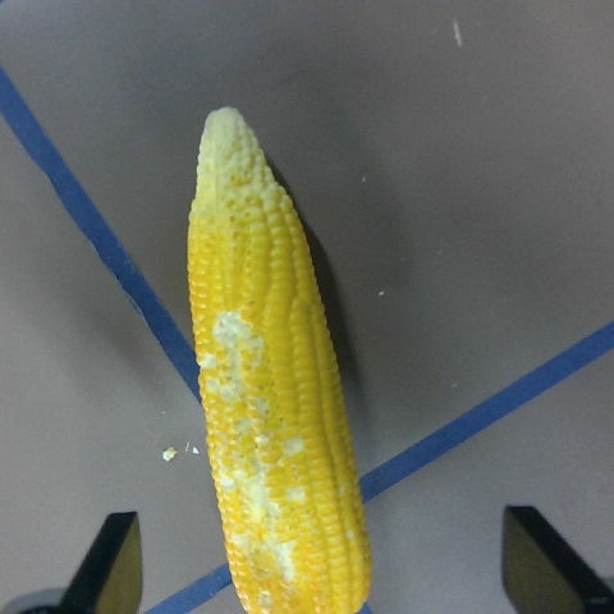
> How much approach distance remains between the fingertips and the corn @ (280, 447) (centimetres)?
Approx. 3.5 centimetres
